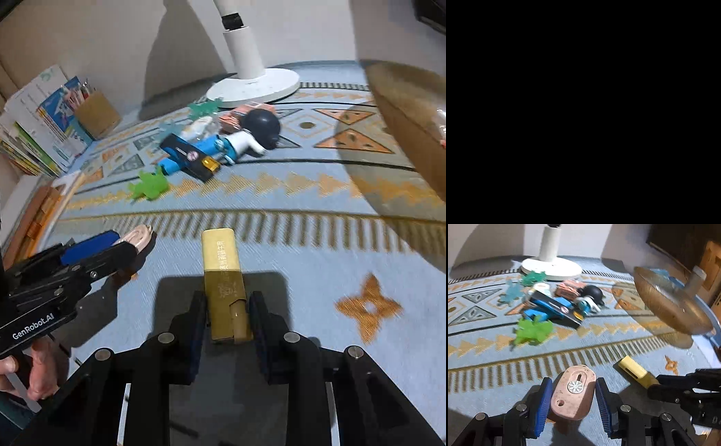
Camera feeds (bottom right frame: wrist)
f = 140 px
In camera coordinates, the lime-green soft splat toy at (533,332) has a depth of six inches.
In camera coordinates, the spot at (544,275) has a depth of ten inches.
In camera coordinates, the white flower emblem at (575,387) has a depth of four inches.
In camera coordinates, the light-blue patterned rug at (460,398) has a depth of three inches.
In camera coordinates, the salmon-coloured small carton at (570,289) has a depth of nine inches.
In camera coordinates, the ribbed amber translucent bowl at (672,306) has a depth of nine inches.
